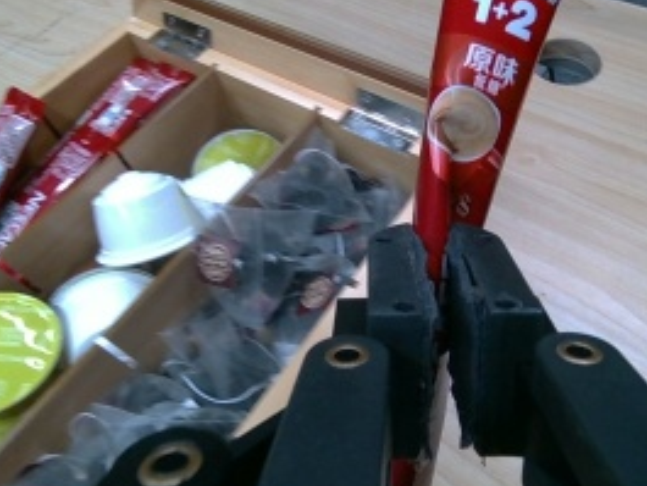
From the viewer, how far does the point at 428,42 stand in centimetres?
38.4

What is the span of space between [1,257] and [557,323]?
0.848 feet

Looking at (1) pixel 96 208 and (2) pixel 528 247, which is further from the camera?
(2) pixel 528 247

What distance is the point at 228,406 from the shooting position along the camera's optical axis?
8.23 inches

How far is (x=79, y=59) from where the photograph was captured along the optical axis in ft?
1.011

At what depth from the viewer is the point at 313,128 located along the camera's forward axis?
258 mm

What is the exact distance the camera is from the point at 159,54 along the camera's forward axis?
313 mm

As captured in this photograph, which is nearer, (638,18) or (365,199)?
(365,199)

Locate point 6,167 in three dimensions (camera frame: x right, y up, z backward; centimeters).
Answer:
(-15.2, 3.7, -27.3)

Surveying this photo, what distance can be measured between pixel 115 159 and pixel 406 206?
0.142 m

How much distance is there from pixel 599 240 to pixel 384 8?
0.827 ft

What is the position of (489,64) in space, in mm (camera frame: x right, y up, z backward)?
(28, 30, -85)

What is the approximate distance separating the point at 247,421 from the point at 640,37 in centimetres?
36.8

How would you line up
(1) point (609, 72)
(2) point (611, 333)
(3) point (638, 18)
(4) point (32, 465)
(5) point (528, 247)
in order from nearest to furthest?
(4) point (32, 465) → (2) point (611, 333) → (5) point (528, 247) → (1) point (609, 72) → (3) point (638, 18)

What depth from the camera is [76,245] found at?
269mm

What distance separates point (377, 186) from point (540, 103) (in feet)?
0.511

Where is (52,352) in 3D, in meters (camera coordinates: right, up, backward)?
(-0.107, -0.044, -0.225)

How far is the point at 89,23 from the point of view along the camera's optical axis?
459 millimetres

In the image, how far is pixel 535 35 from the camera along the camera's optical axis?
8.2 cm

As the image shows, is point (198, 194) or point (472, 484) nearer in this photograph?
point (472, 484)

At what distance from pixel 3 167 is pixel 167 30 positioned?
11.4 cm

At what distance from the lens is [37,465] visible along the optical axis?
20.8 centimetres

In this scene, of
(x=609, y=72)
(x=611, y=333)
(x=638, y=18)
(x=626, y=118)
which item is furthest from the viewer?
(x=638, y=18)
